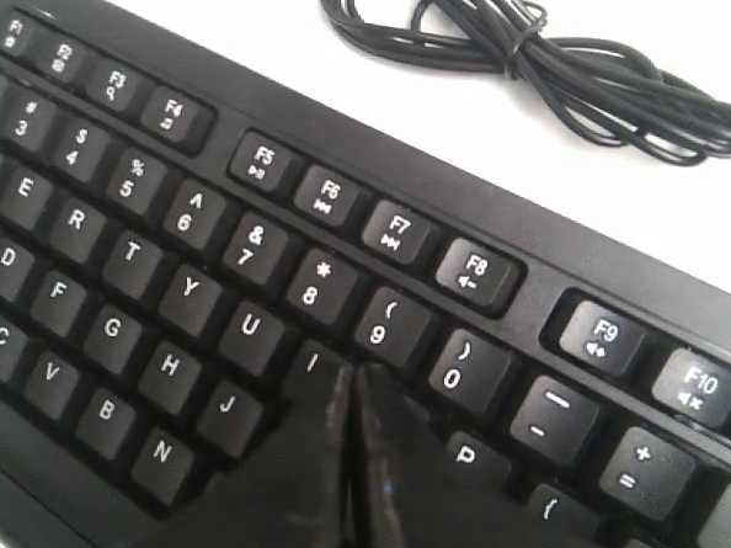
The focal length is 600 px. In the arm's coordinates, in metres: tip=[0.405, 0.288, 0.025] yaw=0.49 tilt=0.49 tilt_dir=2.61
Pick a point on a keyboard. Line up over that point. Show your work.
Keyboard: at (181, 234)
Going straight down, the gripper lands at: (368, 425)
Error right in the image ~ -0.049 m
Error up in the image ~ 0.044 m
Image right, in the arm's axes = (cos(yaw), sin(yaw)) = (cos(0.49), sin(0.49)) = (0.882, 0.471)
Image up, in the arm's axes = (-sin(yaw), cos(yaw)) = (-0.471, 0.882)
Move = error right * image right + error up * image up = -0.049 * (0.882, 0.471) + 0.044 * (-0.471, 0.882) = (-0.064, 0.016) m
New position = tip + move = (0.405, 0.288) + (-0.064, 0.016) = (0.341, 0.304) m
Length of the move = sqrt((-0.064)**2 + 0.016**2) = 0.066 m
Lined up to begin with (within 0.02 m)? 0.066 >= 0.02, so no
